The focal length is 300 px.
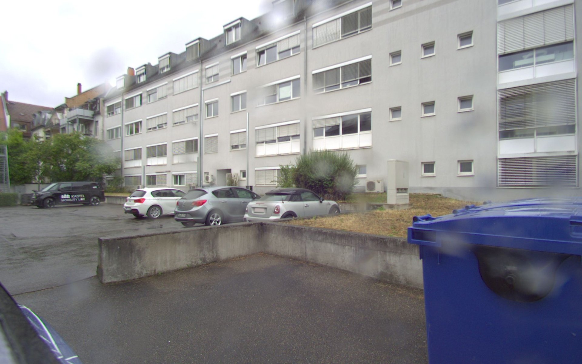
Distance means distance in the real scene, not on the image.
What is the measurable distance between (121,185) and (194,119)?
1563 cm

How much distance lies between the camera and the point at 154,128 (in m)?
32.8

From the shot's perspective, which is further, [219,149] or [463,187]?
[219,149]

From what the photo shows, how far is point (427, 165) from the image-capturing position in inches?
626

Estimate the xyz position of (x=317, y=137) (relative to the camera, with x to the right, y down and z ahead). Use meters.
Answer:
(2.23, -3.06, 21.77)

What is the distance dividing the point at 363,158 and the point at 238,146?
1115cm

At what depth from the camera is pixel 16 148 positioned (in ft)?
112

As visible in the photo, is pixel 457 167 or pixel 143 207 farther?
pixel 457 167

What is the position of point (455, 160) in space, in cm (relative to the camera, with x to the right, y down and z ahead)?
(834, -99, 1493)

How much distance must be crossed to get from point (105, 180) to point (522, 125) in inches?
1726

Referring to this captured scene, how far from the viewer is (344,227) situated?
6070mm

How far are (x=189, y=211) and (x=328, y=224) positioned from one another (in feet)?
17.8

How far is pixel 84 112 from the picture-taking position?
41.1 m

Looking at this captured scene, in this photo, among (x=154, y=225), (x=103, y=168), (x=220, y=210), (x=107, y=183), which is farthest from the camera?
(x=107, y=183)

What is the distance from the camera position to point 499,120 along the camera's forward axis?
13899 millimetres

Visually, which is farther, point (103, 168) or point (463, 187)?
point (103, 168)

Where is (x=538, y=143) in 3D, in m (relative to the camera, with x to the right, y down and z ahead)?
(10.87, -1.58, 13.05)

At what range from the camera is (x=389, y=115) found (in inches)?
670

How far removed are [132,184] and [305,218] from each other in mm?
33466

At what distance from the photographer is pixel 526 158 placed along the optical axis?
43.5ft

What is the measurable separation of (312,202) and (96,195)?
22.0m

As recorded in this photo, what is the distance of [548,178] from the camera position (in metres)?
12.7

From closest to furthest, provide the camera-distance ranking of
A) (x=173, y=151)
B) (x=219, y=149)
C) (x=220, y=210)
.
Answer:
(x=220, y=210), (x=219, y=149), (x=173, y=151)
